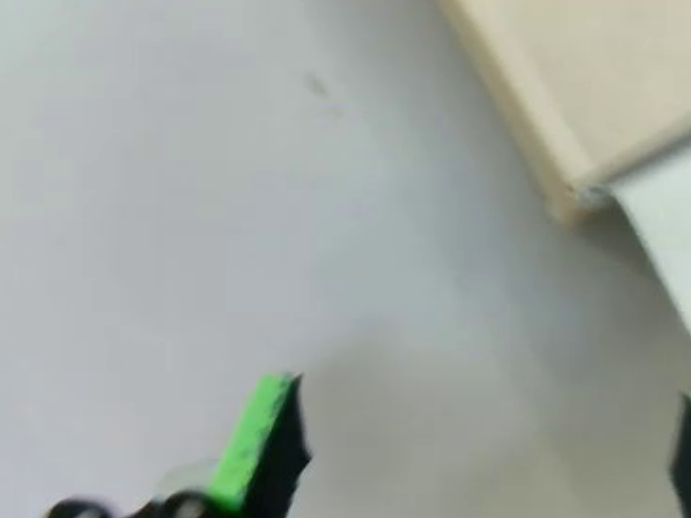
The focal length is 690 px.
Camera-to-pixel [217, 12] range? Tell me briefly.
Pixel [217, 12] sits 0.265 meters from the camera.
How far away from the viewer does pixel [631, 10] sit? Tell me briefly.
The z-distance from the camera to pixel [631, 10] is 0.125 meters.
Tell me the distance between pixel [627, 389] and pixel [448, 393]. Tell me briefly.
The straight-line distance between pixel [627, 389] and pixel [448, 393] is 0.064 meters.
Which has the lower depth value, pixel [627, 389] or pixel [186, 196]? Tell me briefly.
In the comparison between pixel [627, 389] and pixel [186, 196], the closer to the camera is pixel [627, 389].
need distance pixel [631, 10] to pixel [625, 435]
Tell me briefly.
The distance of pixel [631, 10] from pixel [625, 435] is about 0.159 meters.
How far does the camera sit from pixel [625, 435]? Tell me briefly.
Pixel [625, 435] lies at roughly 0.226 meters from the camera.
